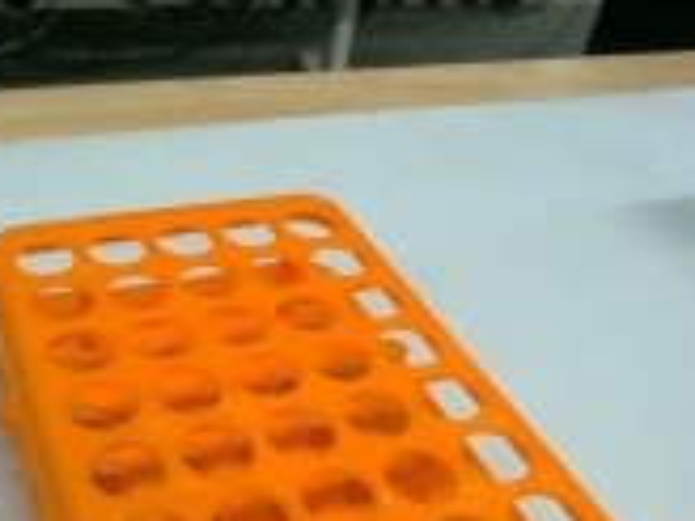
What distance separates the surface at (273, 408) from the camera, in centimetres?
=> 23.8 cm
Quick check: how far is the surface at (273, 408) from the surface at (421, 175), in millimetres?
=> 246 mm
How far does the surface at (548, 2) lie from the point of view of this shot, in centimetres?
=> 286.2 cm
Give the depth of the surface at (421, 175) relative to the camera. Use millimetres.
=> 463 mm
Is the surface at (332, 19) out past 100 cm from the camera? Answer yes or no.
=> yes
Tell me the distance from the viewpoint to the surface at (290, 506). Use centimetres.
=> 21.2 cm
